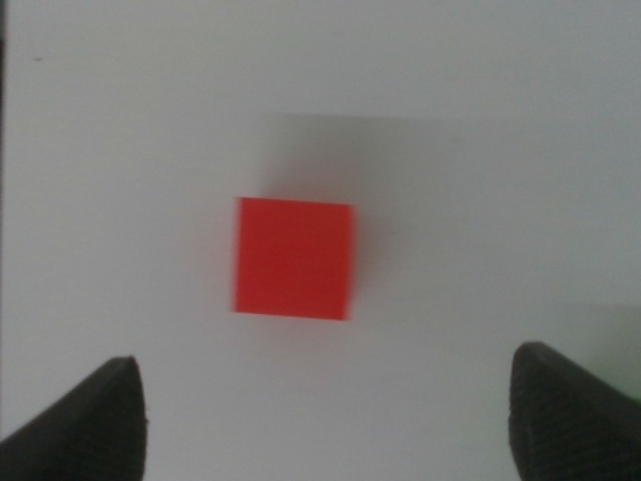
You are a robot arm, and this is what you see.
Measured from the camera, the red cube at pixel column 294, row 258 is 255 millimetres away.
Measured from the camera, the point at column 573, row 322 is 304 millimetres away.
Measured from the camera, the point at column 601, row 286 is 304 millimetres away.
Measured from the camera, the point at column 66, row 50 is 311 millimetres away.
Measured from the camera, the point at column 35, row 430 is 87 millimetres away.
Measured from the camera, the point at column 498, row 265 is 306 millimetres away.
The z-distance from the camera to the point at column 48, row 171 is 310 millimetres.
